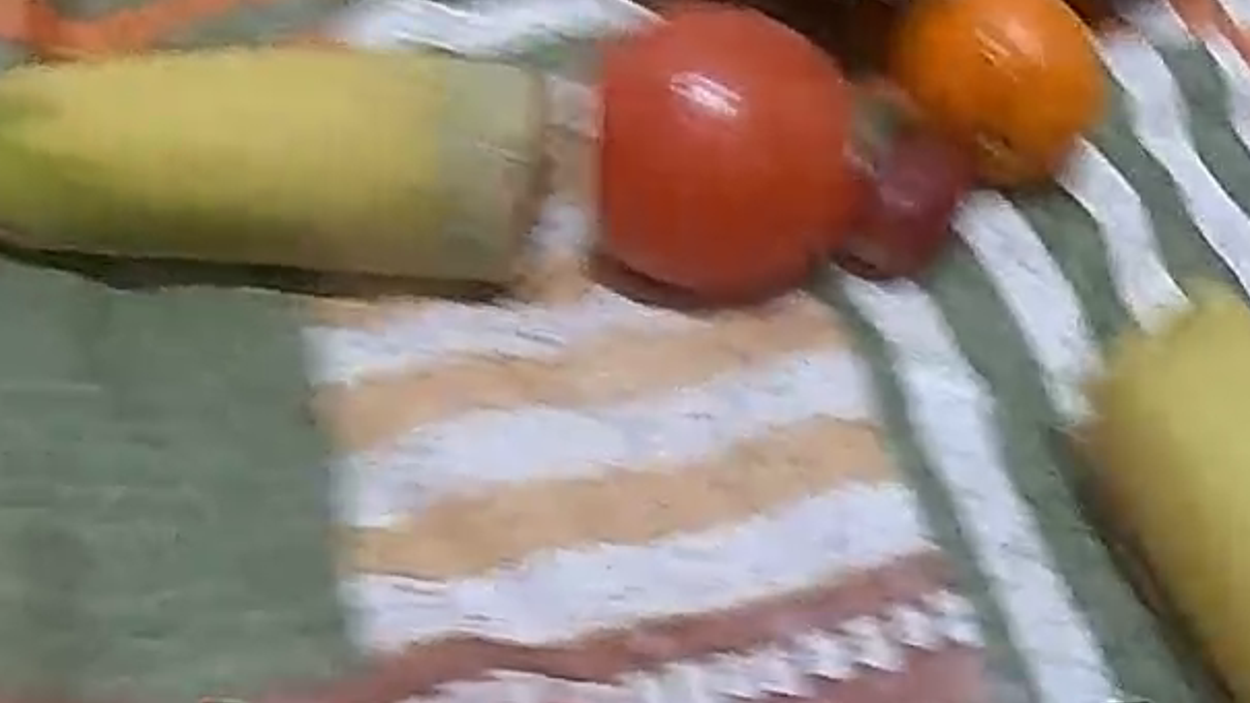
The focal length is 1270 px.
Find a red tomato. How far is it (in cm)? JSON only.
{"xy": [730, 180], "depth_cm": 19.3}
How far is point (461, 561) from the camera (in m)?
0.18
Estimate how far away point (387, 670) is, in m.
0.17
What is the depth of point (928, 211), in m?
0.21
